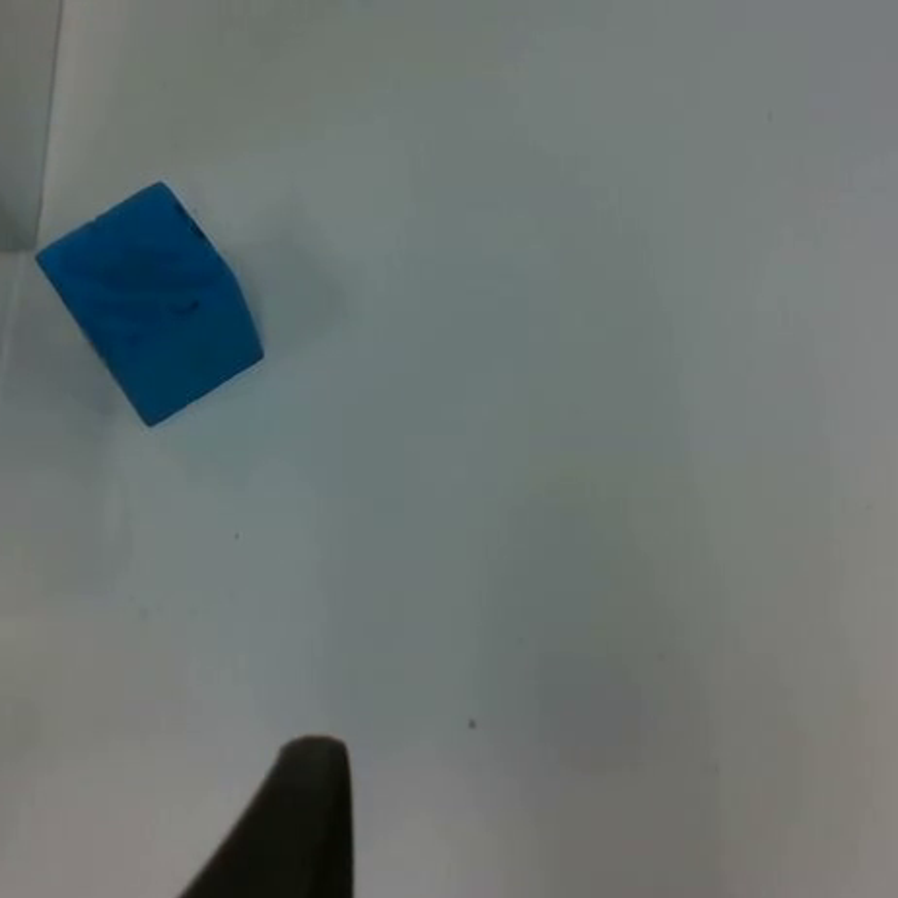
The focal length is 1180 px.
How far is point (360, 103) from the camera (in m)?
0.469
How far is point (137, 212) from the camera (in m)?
0.389
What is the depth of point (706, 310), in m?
0.427
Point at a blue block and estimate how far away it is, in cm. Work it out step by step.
Location: (156, 300)
Edge pixels: (100, 215), (215, 387)
Apparent span = √((215 − 100)² + (387 − 215)²) = 207 px
True span ≈ 6.8 cm
Distance = focal length × true span ÷ apparent span = 1180 × 6.8 ÷ 207 = 38.8 cm
